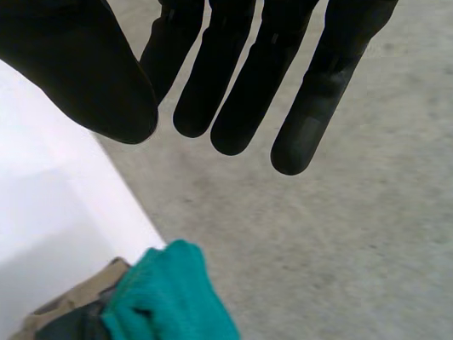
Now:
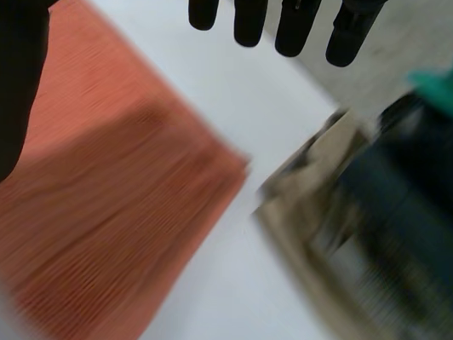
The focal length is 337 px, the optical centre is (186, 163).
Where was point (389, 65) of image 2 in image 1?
[194, 212]
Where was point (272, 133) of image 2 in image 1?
[68, 266]
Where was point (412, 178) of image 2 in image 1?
[80, 336]
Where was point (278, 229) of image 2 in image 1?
out of view
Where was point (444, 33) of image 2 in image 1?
[225, 200]
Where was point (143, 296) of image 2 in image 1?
out of view
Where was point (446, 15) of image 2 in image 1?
[227, 189]
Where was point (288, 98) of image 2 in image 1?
[104, 230]
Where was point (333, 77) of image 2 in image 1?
[158, 211]
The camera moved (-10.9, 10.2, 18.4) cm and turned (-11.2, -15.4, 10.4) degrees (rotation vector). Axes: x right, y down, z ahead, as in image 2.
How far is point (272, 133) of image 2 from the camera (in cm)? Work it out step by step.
Match in image 1: (68, 266)
Lens distortion: small
Corrected for the turn = (68, 266) rotated by (11.2, 15.4, -10.4) degrees = (178, 204)
Disparity in x = 178 − 272 = -94 px
Pixels from centre = 178 − 186 = -8 px
Depth = (focal length × move right − pixels from centre × move ahead) ÷ disparity = (337 × (-10.9) − (-8) × 18.4) ÷ (-94) = (-3673.3 − (-147.2)) ÷ (-94) = -3526.1 ÷ (-94) = 37.5 cm
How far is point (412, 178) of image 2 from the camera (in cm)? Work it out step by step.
Match in image 1: (80, 336)
Lens distortion: small
Corrected for the turn = (80, 336) rotated by (11.2, 15.4, -10.4) degrees = (201, 262)
Disparity in x = 201 − 412 = -211 px
Pixels from centre = 201 − 186 = 15 px
Depth = (focal length × move right − pixels from centre × move ahead) ÷ disparity = (337 × (-10.9) − 15 × 18.4) ÷ (-211) = (-3673.3 − 276) ÷ (-211) = -3949.3 ÷ (-211) = 18.7 cm
